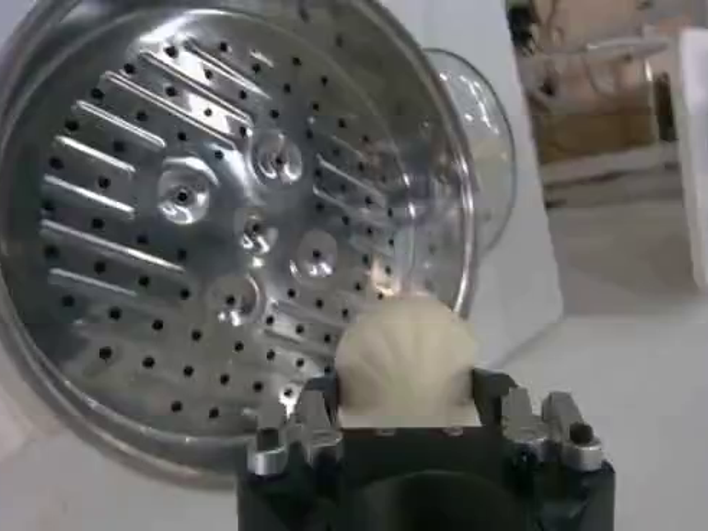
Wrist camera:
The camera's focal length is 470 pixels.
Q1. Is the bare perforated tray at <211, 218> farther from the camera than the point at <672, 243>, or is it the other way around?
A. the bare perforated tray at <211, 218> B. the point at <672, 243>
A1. B

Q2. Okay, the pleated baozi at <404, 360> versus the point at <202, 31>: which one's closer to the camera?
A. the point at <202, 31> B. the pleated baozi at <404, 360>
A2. B

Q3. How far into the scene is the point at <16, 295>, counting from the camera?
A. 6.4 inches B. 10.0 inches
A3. B

